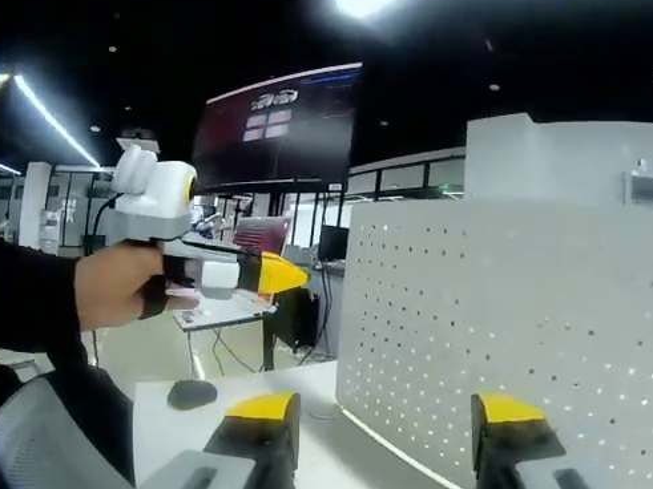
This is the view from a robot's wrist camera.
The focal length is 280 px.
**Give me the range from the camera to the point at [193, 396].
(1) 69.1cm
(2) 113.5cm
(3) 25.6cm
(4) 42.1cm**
(4) 42.1cm

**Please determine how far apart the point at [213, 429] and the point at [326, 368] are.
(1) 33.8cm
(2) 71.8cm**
(1) 33.8cm

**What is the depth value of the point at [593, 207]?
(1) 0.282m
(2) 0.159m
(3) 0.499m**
(2) 0.159m

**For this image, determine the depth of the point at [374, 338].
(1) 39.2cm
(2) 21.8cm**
(1) 39.2cm

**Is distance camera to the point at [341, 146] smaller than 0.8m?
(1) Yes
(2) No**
(1) Yes

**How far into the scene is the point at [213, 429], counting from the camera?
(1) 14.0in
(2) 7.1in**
(1) 14.0in

